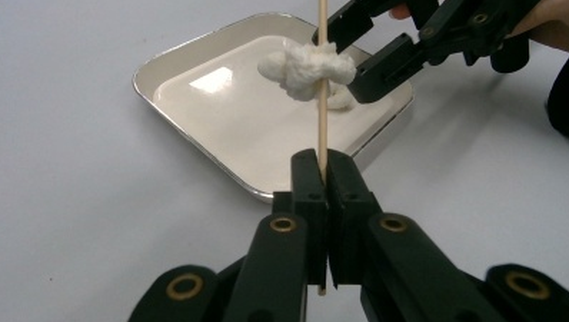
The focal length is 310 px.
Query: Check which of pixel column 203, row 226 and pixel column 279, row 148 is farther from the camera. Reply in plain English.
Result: Seen from the camera, of pixel column 203, row 226 and pixel column 279, row 148 the further one is pixel column 279, row 148.
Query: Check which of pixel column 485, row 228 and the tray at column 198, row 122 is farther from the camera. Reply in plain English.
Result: Seen from the camera, of pixel column 485, row 228 and the tray at column 198, row 122 the further one is the tray at column 198, row 122.
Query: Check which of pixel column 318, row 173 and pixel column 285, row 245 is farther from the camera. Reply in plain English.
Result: Seen from the camera, of pixel column 318, row 173 and pixel column 285, row 245 the further one is pixel column 318, row 173.
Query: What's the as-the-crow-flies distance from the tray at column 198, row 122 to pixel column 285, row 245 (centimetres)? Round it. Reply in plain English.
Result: A straight line from the tray at column 198, row 122 to pixel column 285, row 245 would be 15 centimeters long.
